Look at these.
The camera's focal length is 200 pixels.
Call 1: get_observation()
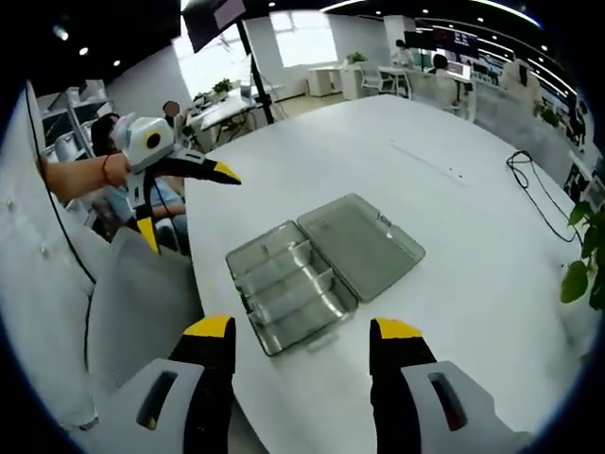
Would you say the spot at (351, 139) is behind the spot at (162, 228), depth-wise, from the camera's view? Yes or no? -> no
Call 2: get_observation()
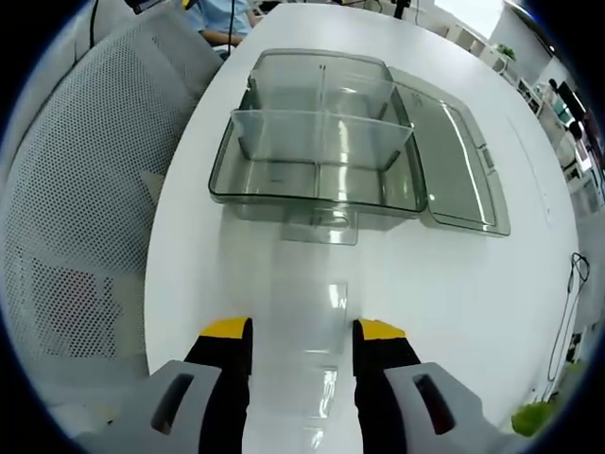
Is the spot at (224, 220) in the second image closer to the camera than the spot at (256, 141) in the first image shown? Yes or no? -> yes
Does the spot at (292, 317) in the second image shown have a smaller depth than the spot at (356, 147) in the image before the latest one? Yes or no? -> yes
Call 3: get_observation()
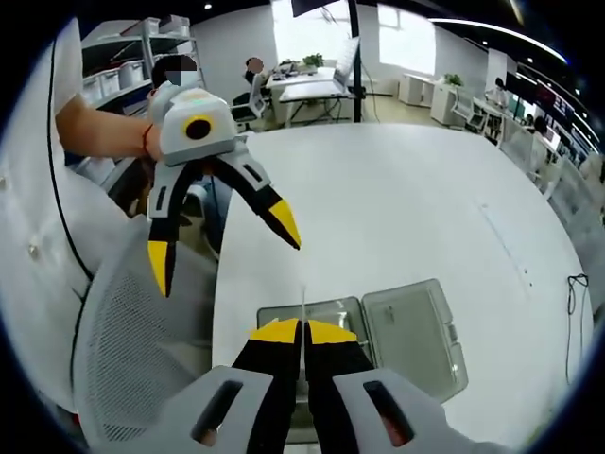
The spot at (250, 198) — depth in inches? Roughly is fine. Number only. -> 8
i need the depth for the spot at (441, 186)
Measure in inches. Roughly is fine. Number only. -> 15
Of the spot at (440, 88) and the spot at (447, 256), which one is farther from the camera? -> spot at (440, 88)
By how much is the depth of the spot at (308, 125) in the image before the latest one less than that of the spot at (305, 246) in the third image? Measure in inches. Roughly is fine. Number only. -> 8
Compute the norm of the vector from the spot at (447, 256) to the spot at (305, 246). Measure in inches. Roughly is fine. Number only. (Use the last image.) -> 10
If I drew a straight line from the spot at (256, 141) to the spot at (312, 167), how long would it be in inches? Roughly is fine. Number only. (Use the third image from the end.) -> 13
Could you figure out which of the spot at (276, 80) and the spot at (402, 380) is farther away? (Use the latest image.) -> spot at (276, 80)
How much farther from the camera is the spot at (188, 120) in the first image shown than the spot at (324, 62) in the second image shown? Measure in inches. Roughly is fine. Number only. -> 63
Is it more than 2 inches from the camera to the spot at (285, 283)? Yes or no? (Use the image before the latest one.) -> yes
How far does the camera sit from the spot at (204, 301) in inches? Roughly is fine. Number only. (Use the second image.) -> 5
